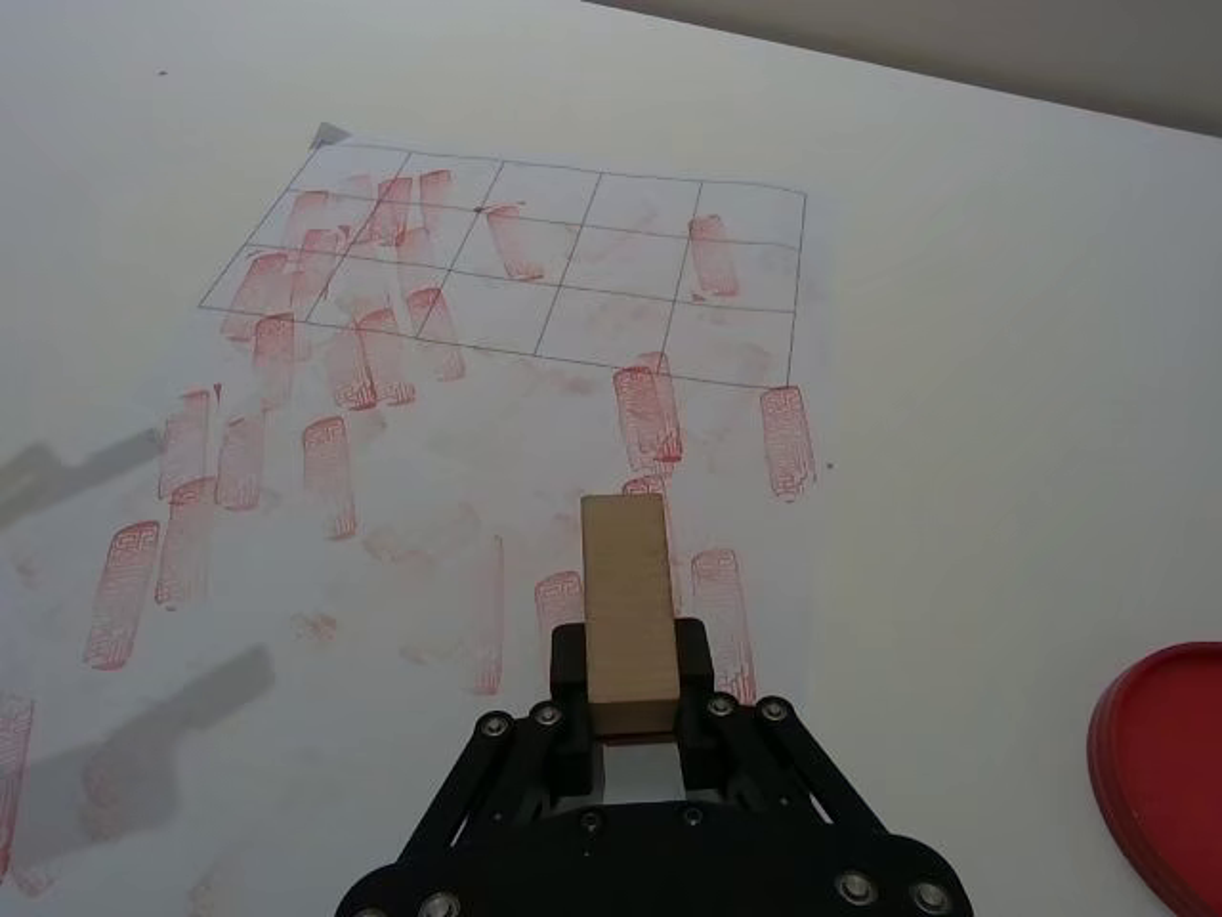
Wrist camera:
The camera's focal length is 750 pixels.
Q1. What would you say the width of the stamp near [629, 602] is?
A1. about 1.9 cm

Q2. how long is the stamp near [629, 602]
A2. about 5.2 cm

